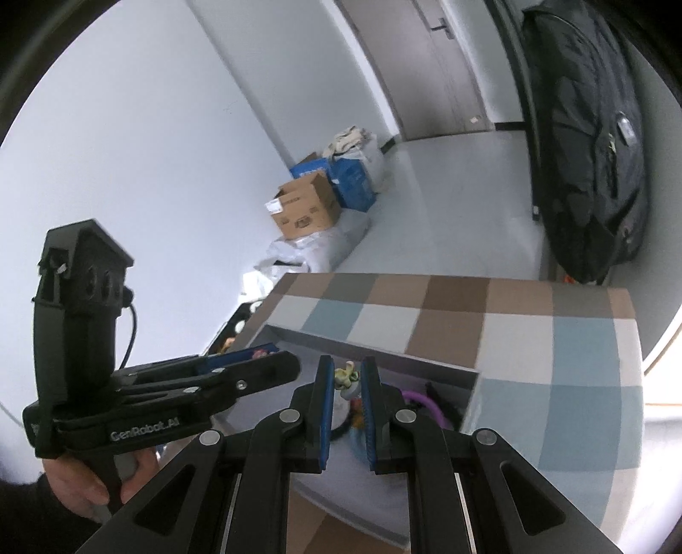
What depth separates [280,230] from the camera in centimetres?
123.8

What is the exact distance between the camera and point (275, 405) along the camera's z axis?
0.761 feet

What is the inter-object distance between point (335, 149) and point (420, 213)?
566 mm

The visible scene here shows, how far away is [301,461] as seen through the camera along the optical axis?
0.064m

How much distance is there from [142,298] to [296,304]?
823 millimetres

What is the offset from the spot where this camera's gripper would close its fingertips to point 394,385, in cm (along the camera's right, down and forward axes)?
(3.1, 2.5, 4.6)

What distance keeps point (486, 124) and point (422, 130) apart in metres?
0.589

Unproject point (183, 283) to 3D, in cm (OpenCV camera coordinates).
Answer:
(-65.2, -5.1, 89.2)

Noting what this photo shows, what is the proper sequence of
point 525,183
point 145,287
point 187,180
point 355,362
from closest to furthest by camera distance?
point 355,362 < point 145,287 < point 187,180 < point 525,183

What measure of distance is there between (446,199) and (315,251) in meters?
0.689

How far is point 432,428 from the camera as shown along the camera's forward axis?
0.235 ft

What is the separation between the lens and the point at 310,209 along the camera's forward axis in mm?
1059

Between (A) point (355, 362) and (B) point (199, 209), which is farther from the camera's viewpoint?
(B) point (199, 209)

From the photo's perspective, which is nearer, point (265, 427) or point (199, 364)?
point (265, 427)

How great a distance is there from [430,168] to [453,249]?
2.954 ft

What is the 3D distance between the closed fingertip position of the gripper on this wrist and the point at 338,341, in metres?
0.047

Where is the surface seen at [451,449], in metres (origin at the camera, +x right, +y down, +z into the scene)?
(0.031, 0.046, 0.065)

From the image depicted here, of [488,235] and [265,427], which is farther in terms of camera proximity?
[488,235]

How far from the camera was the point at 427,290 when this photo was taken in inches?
10.09

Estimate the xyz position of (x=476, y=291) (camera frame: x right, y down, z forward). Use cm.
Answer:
(12.0, -0.5, 22.7)

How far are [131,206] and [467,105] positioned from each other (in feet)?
7.665

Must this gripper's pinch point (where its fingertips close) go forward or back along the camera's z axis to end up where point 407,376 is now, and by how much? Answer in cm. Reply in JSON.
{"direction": "forward", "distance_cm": 3.3}

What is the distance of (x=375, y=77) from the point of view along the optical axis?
5.515 feet

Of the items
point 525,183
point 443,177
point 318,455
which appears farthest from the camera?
point 443,177

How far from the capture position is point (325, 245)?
1.065 m

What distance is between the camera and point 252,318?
34.7 centimetres

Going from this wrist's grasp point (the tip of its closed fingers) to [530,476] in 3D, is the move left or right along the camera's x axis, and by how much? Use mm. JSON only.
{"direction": "right", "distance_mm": 47}
